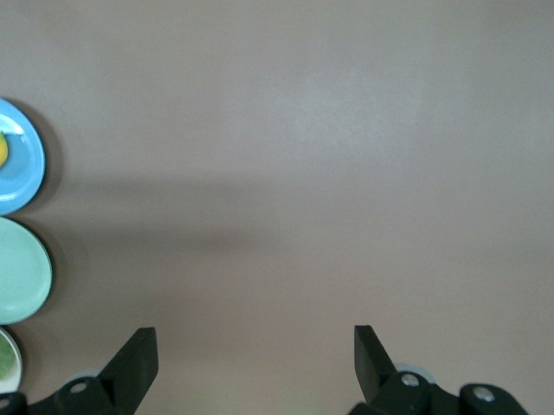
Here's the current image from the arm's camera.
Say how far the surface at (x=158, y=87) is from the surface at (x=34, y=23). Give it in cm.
21.4
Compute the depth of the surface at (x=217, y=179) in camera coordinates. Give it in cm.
57.6
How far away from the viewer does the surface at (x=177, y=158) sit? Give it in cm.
56.9
